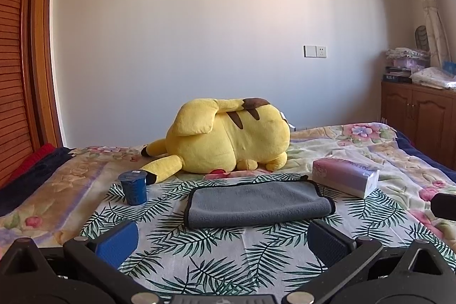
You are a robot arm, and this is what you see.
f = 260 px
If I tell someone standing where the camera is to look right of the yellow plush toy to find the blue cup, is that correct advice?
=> No.
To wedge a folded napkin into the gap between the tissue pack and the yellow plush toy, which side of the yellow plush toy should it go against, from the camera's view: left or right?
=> Right.
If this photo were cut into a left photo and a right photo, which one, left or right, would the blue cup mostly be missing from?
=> Right.
